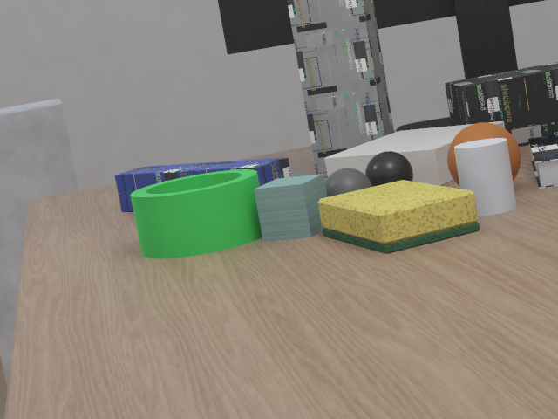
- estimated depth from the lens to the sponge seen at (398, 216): 89.2 cm
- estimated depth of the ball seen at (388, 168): 108.6 cm
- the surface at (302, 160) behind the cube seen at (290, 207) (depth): 46.3 cm
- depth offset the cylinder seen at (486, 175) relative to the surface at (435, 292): 19.7 cm
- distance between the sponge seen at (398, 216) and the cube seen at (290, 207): 13.1 cm
